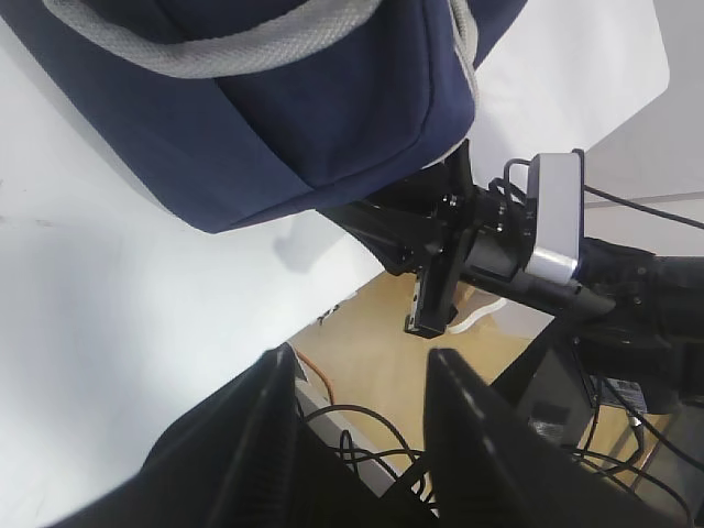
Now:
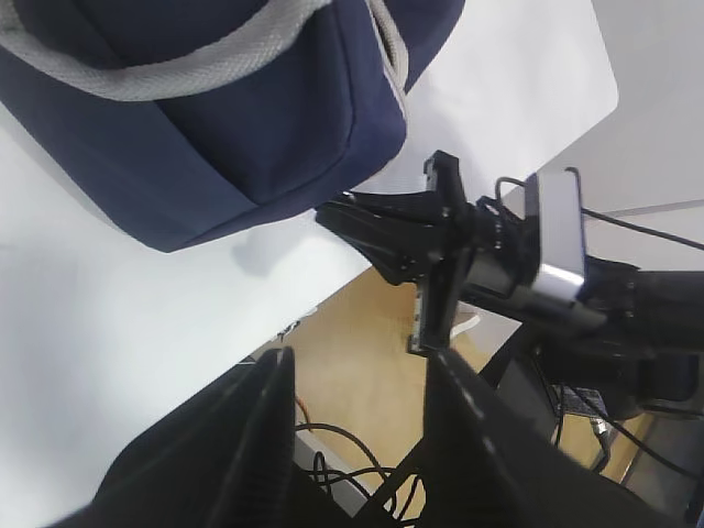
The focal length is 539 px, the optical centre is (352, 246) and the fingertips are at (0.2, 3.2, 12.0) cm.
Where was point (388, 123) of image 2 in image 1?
[460, 105]
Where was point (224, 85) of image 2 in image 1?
[291, 62]
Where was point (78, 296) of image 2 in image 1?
[123, 276]
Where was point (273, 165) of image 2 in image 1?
[334, 148]
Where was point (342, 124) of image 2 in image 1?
[418, 107]
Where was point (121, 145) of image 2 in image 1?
[174, 123]
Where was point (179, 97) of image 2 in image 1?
[242, 74]
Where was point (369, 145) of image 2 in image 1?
[440, 129]
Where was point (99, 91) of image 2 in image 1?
[156, 67]
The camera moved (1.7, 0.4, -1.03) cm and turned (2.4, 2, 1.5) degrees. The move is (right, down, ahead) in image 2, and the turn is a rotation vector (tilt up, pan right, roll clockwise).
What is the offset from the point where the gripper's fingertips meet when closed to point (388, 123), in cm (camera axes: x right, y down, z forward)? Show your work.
Match in image 1: (460, 105)
Lens distortion: small
With the camera's turn undone = (460, 105) rotated by (-2.4, -2, -1.5) degrees = (436, 127)
Shift in x = 436 - 388 = 48 px
Pixels from centre = 436 - 352 = 84 px
Depth = (focal length × move right - pixels from centre × move ahead) / shift = (539 × 1.7 - 84 × (-1.03)) / 48 = (916.3 - (-86.52)) / 48 = 1002.82 / 48 = 20.9 cm
Right of the camera = (x - centre x) × depth / focal length = (388 - 352) × 20.9 / 539 = 1.4 cm
Down from the camera = (y - centre y) × depth / focal length = (123 - 246) × 20.9 / 539 = -4.8 cm
Offset = (right, down, depth) - fingertips = (1.4, -4.8, 20.9) - (0.2, 3.2, 12.0) = (1.2, -8.0, 8.9) cm
Between the fingers? no
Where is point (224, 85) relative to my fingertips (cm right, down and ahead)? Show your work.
Match in image 1: (291, 62)
Lens distortion: small
With the camera's turn undone = (291, 62) rotated by (-2.4, -2, -1.5) degrees = (268, 88)
Shift in x = 268 - 224 = 44 px
Pixels from centre = 268 - 352 = -84 px
Depth = (focal length × move right - pixels from centre × move ahead) / shift = (539 × 1.7 - (-84) × (-1.03)) / 44 = (916.3 - 86.52) / 44 = 829.78 / 44 = 18.9 cm
Right of the camera = (x - centre x) × depth / focal length = (224 - 352) × 18.9 / 539 = -4.5 cm
Down from the camera = (y - centre y) × depth / focal length = (85 - 246) × 18.9 / 539 = -5.6 cm
Offset = (right, down, depth) - fingertips = (-4.5, -5.6, 18.9) - (0.2, 3.2, 12.0) = (-4.7, -8.8, 6.9) cm
Between the fingers? no
